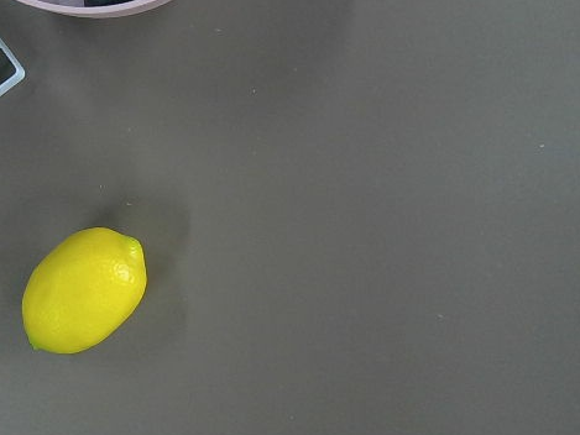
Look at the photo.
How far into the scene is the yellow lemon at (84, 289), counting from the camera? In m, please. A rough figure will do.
Looks like 0.34 m.
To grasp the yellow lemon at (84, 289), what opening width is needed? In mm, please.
Something like 63 mm.
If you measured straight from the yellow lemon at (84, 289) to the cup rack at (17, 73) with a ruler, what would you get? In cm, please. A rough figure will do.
Approximately 15 cm.
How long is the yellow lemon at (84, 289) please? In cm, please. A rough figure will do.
around 9 cm
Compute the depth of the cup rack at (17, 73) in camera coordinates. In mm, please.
392 mm.
